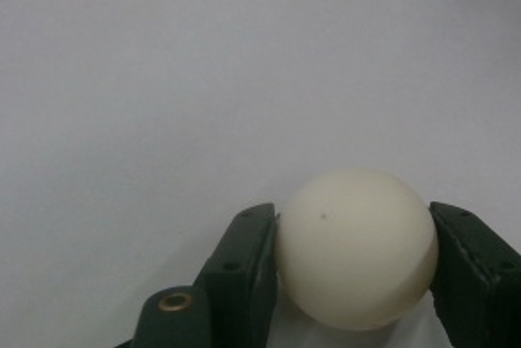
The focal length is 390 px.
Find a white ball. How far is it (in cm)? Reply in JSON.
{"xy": [357, 236], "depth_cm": 7.1}
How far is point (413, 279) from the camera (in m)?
0.08
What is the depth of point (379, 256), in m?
0.07
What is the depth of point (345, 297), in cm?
7.3
